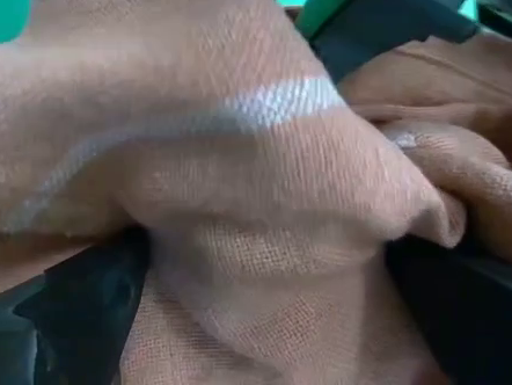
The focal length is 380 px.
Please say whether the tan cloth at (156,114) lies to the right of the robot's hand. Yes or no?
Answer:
no
